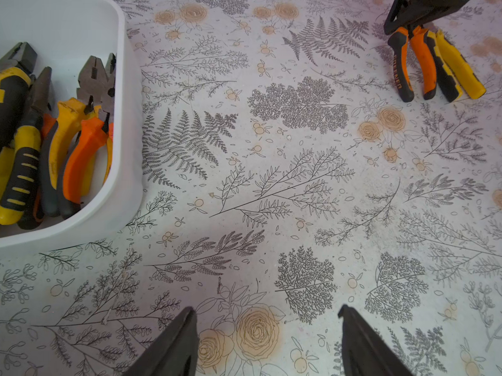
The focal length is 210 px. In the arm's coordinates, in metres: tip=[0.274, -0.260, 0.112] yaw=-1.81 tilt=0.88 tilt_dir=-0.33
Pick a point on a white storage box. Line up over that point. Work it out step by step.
White storage box: pixel (70, 30)
Where the gripper would land: (263, 302)
Offset right in the picture ≈ -0.221 m
Offset up in the picture ≈ 0.262 m
Picture right, in the arm's axes = (cos(yaw), sin(yaw)) = (cos(-1.81), sin(-1.81)) = (-0.237, -0.972)
Picture up, in the arm's axes = (-sin(yaw), cos(yaw)) = (0.972, -0.237)
Move = offset right × picture right + offset up × picture up = -0.221 × (-0.237, -0.972) + 0.262 × (0.972, -0.237) = (0.307, 0.153) m
Goal = tip + move = (0.274, -0.260) + (0.307, 0.153) = (0.581, -0.107) m
Distance to move = √(0.307² + 0.153²) = 0.343 m
Lined up before the move (within 0.02 m)? 0.343 ≥ 0.02, so no
